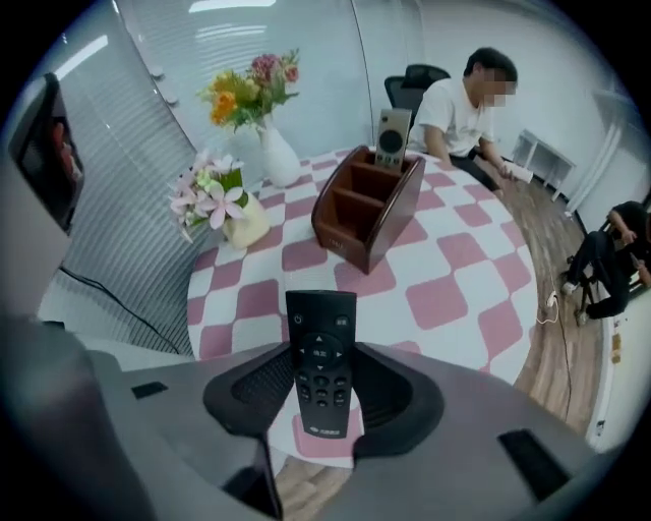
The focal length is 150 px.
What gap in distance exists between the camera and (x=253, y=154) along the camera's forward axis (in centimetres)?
45.9

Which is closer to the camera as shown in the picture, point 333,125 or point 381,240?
point 381,240

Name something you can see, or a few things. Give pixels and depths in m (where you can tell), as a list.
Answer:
- seated person (463, 103)
- black remote control (322, 329): 0.099 m

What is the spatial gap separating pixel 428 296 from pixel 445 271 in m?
0.053

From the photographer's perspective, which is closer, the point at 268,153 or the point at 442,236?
the point at 442,236

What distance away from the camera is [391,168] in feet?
0.629

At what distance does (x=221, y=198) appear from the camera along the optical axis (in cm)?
20.9

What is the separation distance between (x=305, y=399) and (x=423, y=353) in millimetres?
146

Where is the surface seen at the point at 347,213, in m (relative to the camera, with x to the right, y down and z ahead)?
(0.032, -0.082, 0.227)

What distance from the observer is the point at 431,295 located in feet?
0.619

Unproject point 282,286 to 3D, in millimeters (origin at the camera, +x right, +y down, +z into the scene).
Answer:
(-73, 32, 248)

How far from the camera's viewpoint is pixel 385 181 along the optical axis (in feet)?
0.613

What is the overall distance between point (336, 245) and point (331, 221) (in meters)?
0.046

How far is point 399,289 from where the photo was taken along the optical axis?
20.4cm

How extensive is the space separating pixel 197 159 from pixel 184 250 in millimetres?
318

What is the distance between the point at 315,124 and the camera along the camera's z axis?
0.577 meters

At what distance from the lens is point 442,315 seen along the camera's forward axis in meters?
0.171
